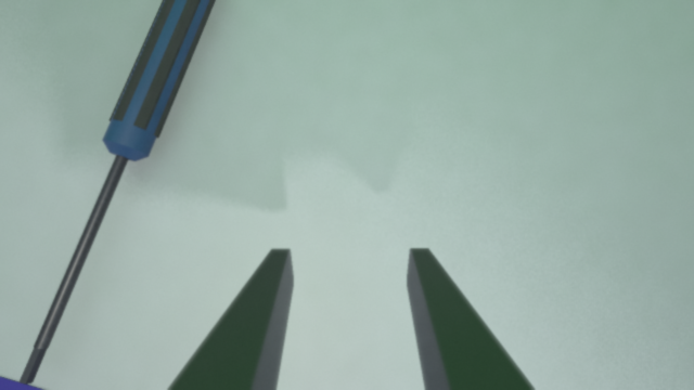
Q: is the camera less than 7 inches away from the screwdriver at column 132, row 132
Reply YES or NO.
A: YES.
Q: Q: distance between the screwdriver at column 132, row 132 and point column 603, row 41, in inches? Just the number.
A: 7.8
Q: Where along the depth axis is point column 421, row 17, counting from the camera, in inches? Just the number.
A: 5.7
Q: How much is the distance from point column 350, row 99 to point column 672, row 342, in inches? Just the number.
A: 6.5
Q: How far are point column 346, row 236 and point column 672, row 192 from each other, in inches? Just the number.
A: 5.8
